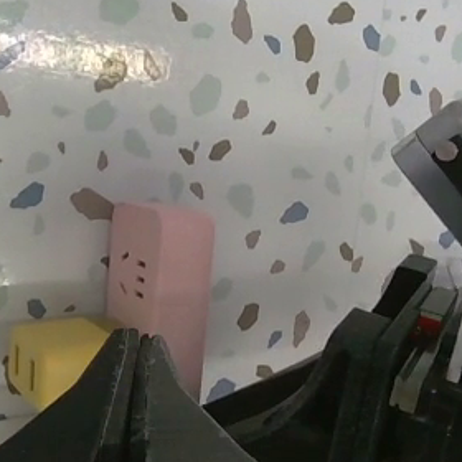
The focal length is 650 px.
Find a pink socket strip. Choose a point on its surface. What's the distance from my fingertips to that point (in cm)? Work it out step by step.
Where the fingertips would meet: pixel (138, 344), depth ~ 14.8 cm
Pink socket strip: pixel (160, 249), depth ~ 26.1 cm
Ahead = object depth - fingertip depth = 26.1 - 14.8 = 11.3 cm
Right of the fingertips ~ 0.3 cm
Down from the fingertips ~ -2.0 cm
Straight-line distance = sqrt(ahead**2 + right**2 + down**2) = sqrt(11.3**2 + 0.3**2 + (-2.0)**2) = 11.5 cm
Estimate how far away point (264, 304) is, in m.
0.348
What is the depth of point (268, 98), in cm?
32.6
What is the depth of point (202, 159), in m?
0.312
